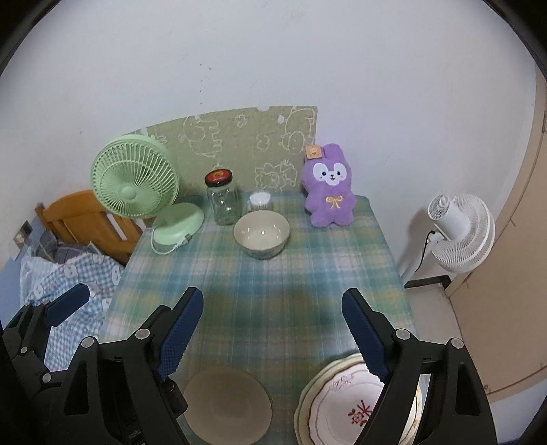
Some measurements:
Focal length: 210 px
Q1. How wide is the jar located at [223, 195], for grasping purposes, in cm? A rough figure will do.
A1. Just about 7 cm.

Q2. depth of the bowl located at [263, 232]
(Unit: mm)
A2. Roughly 502 mm.

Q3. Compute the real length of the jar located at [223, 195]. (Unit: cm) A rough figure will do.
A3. close to 15 cm

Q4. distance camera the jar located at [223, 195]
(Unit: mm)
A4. Roughly 500 mm from the viewpoint.

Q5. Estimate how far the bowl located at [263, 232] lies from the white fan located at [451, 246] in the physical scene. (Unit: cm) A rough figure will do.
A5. It comes to 63 cm.

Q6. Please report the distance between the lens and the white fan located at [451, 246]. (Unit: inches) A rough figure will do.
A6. It's roughly 21 in from the lens.

